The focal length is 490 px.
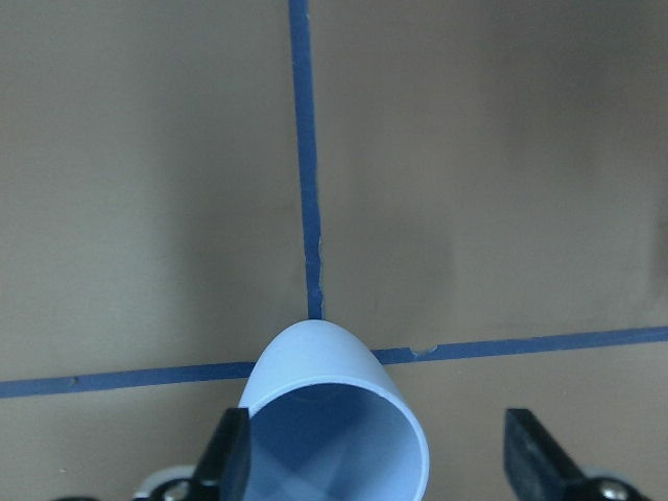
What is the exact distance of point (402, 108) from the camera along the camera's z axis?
27.0 centimetres

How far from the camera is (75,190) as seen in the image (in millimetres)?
263

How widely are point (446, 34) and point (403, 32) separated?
0.023m

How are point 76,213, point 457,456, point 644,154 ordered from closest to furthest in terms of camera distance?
point 76,213, point 644,154, point 457,456

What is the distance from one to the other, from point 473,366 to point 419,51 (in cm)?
19.0

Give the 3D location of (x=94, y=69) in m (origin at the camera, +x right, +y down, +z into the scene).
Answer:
(-0.128, -0.093, 0.251)

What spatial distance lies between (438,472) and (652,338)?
0.162 m

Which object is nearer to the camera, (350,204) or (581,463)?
(350,204)

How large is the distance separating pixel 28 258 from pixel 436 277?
0.758 ft

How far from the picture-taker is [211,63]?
25.6 cm

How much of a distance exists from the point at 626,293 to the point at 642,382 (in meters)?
0.063

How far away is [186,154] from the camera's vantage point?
0.265m

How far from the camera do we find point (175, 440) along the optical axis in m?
0.298

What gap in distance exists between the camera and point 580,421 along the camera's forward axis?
31.9cm

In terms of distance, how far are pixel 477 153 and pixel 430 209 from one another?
4.1 centimetres

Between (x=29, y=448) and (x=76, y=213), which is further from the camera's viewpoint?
(x=29, y=448)

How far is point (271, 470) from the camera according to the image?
0.242 meters

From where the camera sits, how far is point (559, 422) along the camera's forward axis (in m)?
0.318

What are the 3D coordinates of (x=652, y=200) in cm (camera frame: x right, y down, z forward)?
(18.7, -2.9, 29.4)

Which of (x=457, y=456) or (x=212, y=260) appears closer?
(x=212, y=260)

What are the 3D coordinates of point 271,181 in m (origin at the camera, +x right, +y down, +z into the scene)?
(-0.039, -0.038, 0.272)

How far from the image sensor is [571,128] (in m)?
0.281

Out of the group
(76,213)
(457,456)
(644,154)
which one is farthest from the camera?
(457,456)
